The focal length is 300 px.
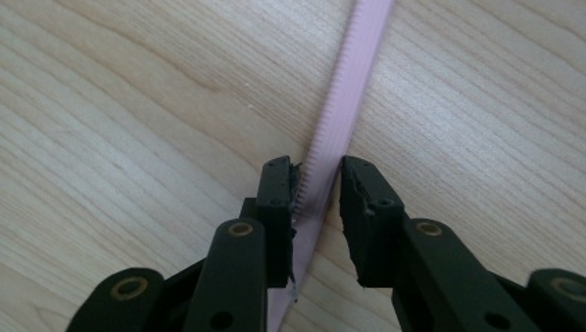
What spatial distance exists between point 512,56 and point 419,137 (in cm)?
4.0

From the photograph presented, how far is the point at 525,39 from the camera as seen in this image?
9.9 centimetres

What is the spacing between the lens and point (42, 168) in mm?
123

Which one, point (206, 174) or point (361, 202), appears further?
point (206, 174)

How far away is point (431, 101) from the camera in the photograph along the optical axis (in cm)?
10.4

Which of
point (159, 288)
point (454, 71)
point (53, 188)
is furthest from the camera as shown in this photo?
point (53, 188)

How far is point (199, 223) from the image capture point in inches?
4.74

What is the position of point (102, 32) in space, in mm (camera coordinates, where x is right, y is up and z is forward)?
(-70, 49, 111)

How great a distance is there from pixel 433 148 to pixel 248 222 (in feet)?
0.241

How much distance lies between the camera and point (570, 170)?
0.105 meters

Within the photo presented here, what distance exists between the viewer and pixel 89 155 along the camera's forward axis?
12.0 cm

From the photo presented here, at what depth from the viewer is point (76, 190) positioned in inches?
4.83

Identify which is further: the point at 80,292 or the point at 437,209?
the point at 80,292

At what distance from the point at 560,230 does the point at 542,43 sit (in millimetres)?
66

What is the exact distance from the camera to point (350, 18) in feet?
0.335

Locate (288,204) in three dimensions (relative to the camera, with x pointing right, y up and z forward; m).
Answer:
(-0.001, -0.009, 0.070)

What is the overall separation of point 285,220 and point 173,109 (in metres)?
0.070

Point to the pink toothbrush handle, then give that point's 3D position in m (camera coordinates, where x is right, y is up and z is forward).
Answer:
[342,104], at (0.017, 0.021, 0.102)
